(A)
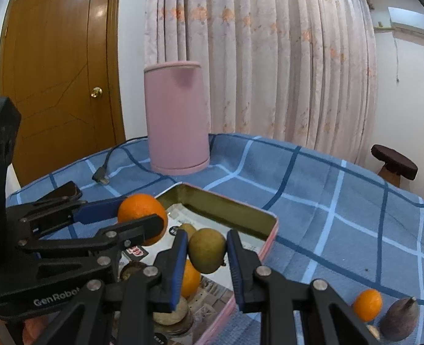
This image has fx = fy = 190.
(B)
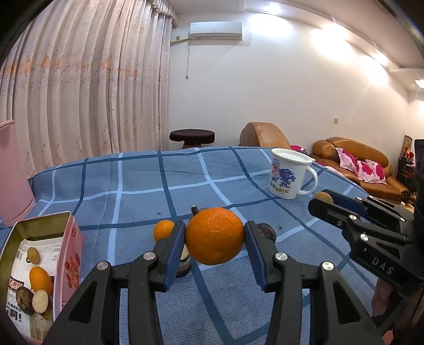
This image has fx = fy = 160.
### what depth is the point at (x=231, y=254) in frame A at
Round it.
0.09m

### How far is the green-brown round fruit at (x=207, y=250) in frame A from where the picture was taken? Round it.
0.10m

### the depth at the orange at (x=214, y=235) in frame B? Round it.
0.10m

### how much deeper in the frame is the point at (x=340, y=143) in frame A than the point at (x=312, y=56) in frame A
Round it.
0.52m

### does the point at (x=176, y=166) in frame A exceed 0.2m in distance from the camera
yes

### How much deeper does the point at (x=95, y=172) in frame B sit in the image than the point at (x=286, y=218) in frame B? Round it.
0.05m

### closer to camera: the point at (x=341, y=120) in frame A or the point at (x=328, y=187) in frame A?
the point at (x=328, y=187) in frame A

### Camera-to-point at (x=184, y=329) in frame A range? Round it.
0.11m

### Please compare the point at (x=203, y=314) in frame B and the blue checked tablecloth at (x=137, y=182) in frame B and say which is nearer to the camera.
the point at (x=203, y=314) in frame B

